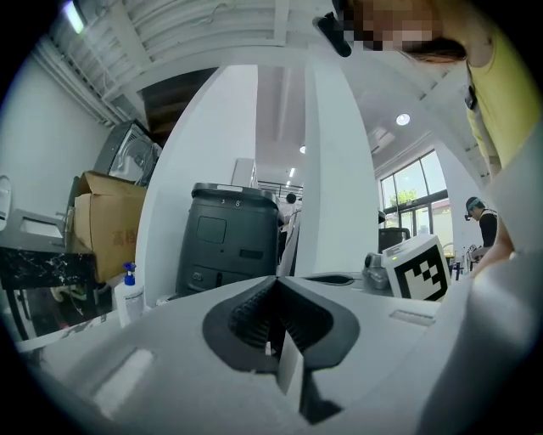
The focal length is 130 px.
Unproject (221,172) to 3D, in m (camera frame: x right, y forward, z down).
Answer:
(-0.589, 1.364, -0.483)

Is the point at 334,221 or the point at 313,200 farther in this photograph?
the point at 313,200

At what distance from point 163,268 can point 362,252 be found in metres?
1.013

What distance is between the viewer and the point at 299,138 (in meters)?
5.271

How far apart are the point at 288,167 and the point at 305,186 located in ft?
21.570

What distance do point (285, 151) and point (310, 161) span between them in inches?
244.17

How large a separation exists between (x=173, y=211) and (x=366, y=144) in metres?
1.074

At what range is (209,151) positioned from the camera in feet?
3.336

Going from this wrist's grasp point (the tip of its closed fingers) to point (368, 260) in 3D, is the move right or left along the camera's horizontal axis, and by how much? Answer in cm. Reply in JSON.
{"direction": "right", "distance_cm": 11.9}

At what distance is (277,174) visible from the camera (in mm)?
6886

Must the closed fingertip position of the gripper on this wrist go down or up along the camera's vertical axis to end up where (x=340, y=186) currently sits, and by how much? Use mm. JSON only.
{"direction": "up", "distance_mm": 140}

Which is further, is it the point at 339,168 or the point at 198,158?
the point at 198,158

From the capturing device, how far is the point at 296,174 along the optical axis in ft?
21.481

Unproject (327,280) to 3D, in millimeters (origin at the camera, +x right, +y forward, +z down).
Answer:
(82, 173, 99)

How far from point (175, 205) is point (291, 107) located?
17.722 feet

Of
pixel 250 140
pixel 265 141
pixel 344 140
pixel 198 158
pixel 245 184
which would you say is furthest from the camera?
pixel 265 141

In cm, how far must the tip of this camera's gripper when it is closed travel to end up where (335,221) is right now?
28.5

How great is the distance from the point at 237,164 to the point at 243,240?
5.016 feet

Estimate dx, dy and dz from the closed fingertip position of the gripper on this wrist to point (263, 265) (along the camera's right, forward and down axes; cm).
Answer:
(-5.5, 51.9, 20.4)

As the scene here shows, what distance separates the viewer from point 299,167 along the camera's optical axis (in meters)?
6.513

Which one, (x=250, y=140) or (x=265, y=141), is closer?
(x=250, y=140)

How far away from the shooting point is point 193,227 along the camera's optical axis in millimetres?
621

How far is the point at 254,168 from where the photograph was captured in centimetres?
191.1

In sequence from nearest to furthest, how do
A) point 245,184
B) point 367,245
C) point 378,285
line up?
point 378,285 < point 367,245 < point 245,184

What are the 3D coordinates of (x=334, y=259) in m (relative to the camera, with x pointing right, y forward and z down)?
(0.169, 0.320, 0.121)

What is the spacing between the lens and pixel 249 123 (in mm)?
2085

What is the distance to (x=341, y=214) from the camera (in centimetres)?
34.2
